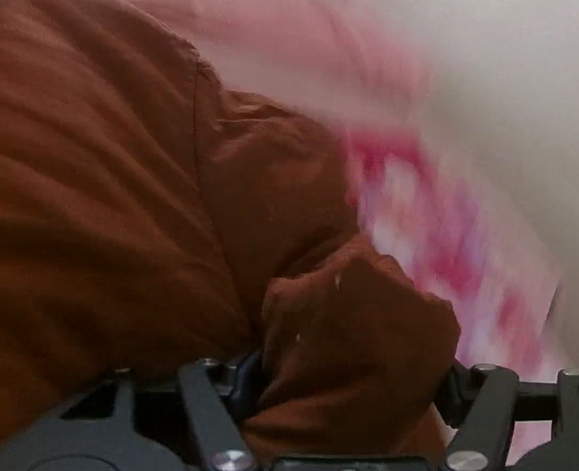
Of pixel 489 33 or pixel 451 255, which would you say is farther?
pixel 489 33

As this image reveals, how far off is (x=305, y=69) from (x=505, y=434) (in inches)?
30.48

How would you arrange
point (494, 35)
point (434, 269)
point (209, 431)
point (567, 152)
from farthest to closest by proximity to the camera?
1. point (494, 35)
2. point (567, 152)
3. point (434, 269)
4. point (209, 431)

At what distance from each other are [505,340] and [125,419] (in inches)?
16.06

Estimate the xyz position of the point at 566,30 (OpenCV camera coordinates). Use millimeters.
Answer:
(868, -691, 946)

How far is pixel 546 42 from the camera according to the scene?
101.2cm

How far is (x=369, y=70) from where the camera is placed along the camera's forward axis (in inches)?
30.63

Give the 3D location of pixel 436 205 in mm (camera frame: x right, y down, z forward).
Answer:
(187, -39, 486)

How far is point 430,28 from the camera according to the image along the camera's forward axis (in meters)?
1.460

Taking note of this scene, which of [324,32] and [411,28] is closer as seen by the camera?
[324,32]

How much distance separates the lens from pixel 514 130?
112.0 cm

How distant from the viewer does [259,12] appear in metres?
0.662

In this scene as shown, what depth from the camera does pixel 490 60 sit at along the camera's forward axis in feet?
3.977

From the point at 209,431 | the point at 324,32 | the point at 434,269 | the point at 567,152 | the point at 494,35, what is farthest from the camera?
the point at 494,35

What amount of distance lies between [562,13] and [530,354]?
1.229 m

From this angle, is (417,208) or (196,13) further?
(196,13)

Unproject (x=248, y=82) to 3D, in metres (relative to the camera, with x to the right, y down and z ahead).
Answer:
(-0.068, -0.232, 0.580)

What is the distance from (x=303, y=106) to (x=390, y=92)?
12.40 inches

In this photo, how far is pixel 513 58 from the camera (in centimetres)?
112.8

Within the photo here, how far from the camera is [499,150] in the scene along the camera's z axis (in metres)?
1.168

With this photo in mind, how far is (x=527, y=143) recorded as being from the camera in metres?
1.081

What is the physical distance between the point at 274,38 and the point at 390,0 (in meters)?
1.362

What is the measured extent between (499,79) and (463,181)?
77.3 centimetres
